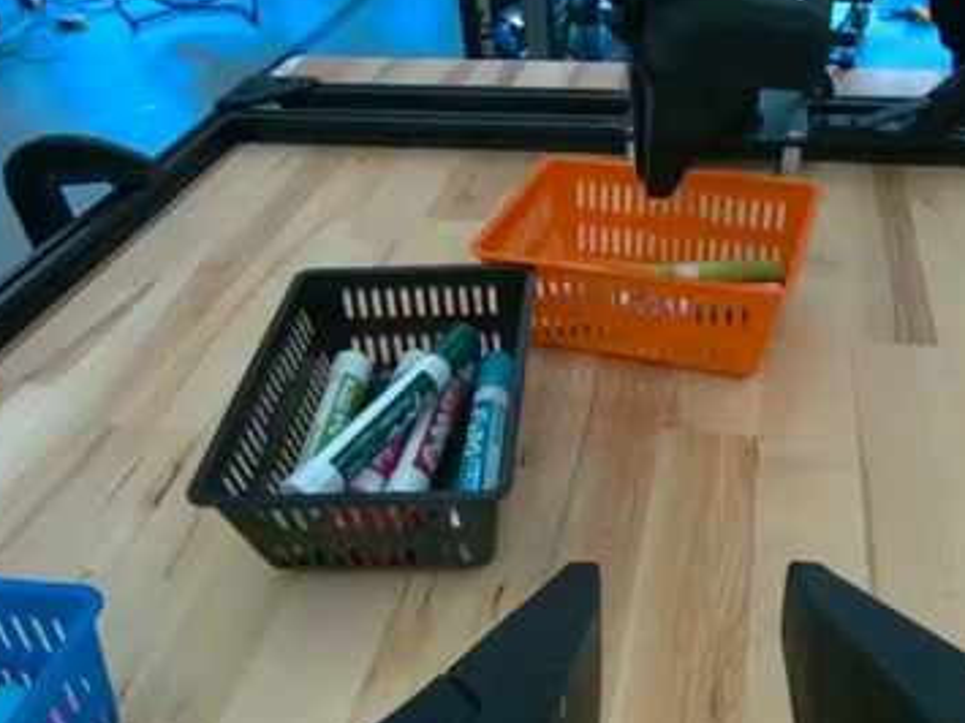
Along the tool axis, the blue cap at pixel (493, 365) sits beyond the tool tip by 0.300 m.
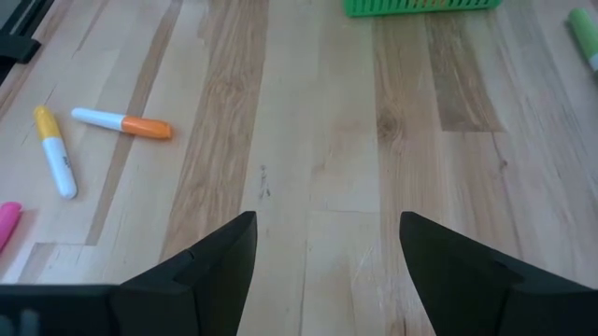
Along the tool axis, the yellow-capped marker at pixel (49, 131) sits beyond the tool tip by 0.119 m.
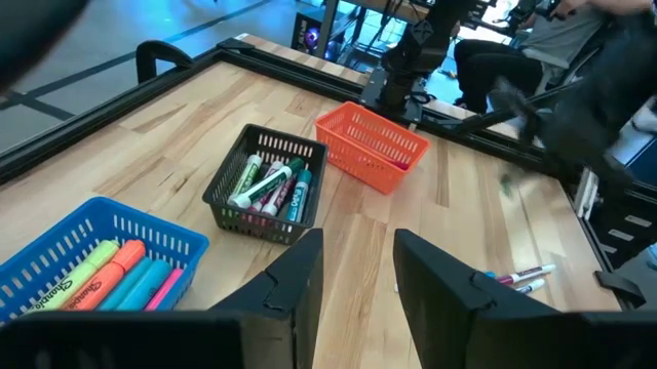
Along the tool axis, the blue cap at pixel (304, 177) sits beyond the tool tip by 0.315 m.
